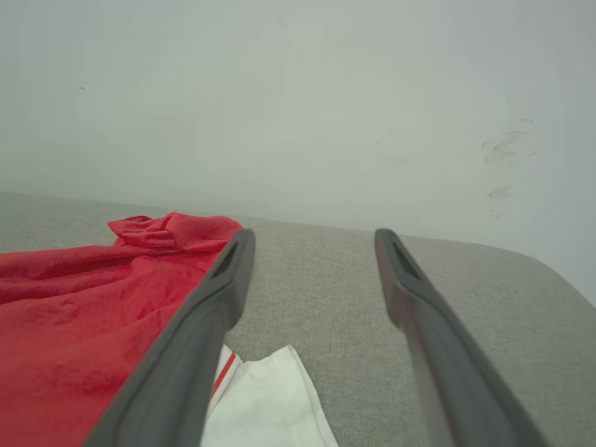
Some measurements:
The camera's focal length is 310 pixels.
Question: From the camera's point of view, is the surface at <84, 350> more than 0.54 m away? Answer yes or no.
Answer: No

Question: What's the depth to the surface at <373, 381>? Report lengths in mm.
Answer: 230

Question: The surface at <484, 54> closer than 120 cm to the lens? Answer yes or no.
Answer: Yes

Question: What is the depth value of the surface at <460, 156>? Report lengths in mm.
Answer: 573

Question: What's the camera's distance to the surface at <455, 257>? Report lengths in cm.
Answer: 40.7

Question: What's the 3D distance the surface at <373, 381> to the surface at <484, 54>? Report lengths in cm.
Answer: 55.8

